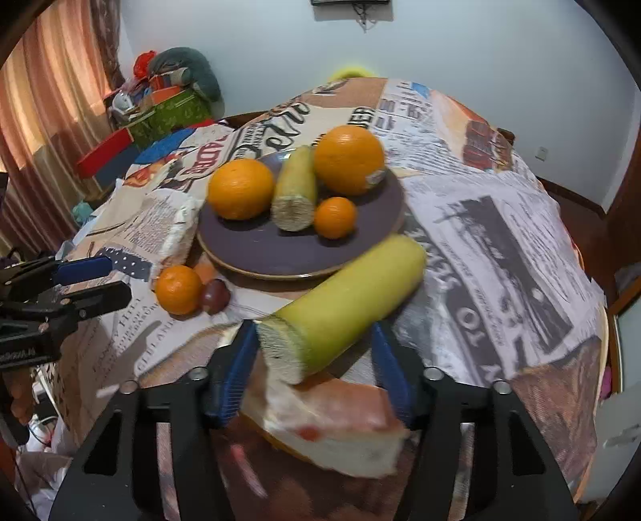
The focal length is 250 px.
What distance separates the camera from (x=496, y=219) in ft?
0.660

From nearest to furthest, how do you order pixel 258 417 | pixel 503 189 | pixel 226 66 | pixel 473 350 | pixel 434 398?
1. pixel 434 398
2. pixel 258 417
3. pixel 473 350
4. pixel 503 189
5. pixel 226 66

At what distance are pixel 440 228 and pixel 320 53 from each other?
1400mm

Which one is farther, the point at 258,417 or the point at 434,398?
the point at 258,417

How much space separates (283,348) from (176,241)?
135 mm

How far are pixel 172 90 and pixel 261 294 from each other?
1679mm

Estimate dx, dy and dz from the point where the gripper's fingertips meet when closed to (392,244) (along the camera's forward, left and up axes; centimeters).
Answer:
(1.7, -4.7, 5.0)

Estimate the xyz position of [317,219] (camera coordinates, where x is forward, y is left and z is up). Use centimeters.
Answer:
(18.3, -0.3, 3.4)

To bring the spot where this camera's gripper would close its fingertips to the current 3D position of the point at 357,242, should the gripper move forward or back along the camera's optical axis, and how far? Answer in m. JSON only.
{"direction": "forward", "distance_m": 0.059}

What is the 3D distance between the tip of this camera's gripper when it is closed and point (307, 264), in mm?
64

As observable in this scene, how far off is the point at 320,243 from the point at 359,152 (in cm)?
8.4

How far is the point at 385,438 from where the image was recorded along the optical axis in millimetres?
95

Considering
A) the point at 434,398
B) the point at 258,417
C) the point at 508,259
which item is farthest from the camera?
the point at 508,259

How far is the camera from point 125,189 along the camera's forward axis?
34.7 cm

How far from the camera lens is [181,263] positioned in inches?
7.11

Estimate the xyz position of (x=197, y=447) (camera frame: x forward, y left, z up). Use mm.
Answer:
(45, 29, -46)

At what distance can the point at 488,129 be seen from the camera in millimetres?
378

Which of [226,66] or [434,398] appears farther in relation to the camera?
[226,66]

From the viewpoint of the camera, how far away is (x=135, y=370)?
0.430 ft

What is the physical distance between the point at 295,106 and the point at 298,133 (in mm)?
98

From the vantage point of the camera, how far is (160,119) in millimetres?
1085

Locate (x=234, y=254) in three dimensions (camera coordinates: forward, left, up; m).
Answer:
(0.192, 0.063, 0.009)

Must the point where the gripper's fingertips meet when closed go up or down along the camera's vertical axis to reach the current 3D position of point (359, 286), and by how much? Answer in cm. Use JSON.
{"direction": "up", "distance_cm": 2.6}

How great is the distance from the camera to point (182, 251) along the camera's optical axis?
7.09 inches

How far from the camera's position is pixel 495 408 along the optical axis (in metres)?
0.051

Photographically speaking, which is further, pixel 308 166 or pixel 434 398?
pixel 308 166

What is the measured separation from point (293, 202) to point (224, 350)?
130mm
